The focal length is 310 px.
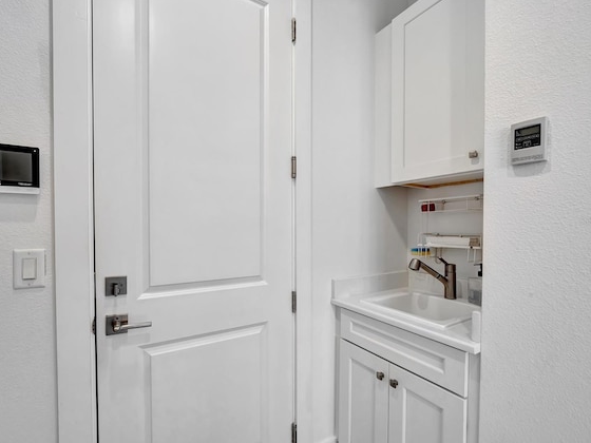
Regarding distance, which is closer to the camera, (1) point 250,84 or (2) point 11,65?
(2) point 11,65

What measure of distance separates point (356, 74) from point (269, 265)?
112 centimetres

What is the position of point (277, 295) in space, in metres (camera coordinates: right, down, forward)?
(-0.09, 0.35, 1.46)

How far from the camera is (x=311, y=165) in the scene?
1540 millimetres

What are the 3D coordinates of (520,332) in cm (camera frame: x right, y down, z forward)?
(68, 34, 99)

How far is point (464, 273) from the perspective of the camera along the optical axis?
65.0 inches

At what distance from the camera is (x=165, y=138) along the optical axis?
3.84 ft

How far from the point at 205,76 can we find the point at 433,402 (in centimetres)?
153

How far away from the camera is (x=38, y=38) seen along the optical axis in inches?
37.4

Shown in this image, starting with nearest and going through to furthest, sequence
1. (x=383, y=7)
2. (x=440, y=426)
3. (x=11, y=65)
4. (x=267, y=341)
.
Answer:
(x=11, y=65) < (x=440, y=426) < (x=267, y=341) < (x=383, y=7)

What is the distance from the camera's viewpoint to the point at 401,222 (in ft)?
6.25

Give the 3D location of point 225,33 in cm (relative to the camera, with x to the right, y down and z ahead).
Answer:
(-29, -79, 129)

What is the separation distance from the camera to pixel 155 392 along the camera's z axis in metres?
1.15

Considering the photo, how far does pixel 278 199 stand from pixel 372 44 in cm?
107

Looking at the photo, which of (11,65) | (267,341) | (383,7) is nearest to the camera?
(11,65)

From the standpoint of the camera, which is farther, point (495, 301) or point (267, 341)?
point (267, 341)

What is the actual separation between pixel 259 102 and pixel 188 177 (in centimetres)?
47

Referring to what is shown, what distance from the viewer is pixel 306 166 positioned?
1.52m

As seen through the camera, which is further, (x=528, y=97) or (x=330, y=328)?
(x=330, y=328)

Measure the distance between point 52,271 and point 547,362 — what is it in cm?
153

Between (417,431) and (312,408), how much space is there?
19.9 inches

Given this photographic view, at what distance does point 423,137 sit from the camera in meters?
1.52

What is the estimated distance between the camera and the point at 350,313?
154 centimetres
